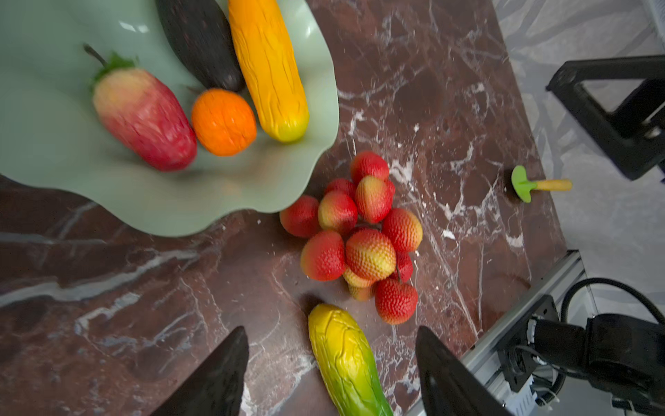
Prompt: What's the camera depth reading for the small orange? Tell me briefly.
Response: The camera is separated from the small orange by 17.9 centimeters.

Prompt: How wide is the red fruit @ (322, 256), for grasping purposes? Tell me briefly.
Response: To grasp the red fruit @ (322, 256), the gripper must open about 3.5 centimeters.

Prompt: I'm curious how wide the small orange is. Tell me briefly.
Response: The estimated width of the small orange is 4.6 centimeters.

Prompt: Tell me the distance between the small orange @ (222, 116) and the red fruit @ (322, 256). Tell me briefly.
Response: Straight-line distance, the small orange @ (222, 116) to the red fruit @ (322, 256): 12.6 centimeters.

